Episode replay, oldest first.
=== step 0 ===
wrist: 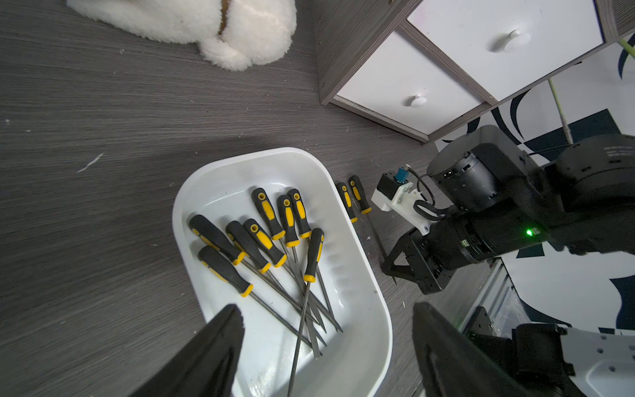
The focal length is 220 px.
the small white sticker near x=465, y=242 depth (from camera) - 0.237 m
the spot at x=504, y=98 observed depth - 0.432 m
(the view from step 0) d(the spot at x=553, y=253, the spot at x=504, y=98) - 0.407 m
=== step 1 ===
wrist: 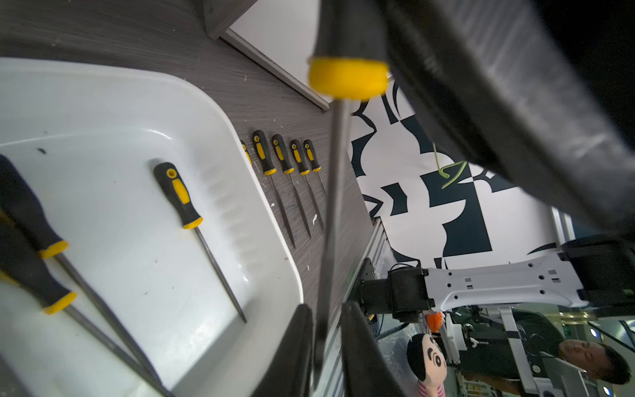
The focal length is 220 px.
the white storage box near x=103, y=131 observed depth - 0.176 m
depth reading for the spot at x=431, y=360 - 0.603 m
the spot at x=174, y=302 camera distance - 0.190 m
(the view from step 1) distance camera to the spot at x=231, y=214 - 0.235 m
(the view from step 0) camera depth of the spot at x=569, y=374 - 0.282 m
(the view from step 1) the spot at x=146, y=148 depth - 0.201 m
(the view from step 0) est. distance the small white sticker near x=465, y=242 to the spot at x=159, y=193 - 0.318 m
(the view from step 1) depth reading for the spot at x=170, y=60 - 0.249 m
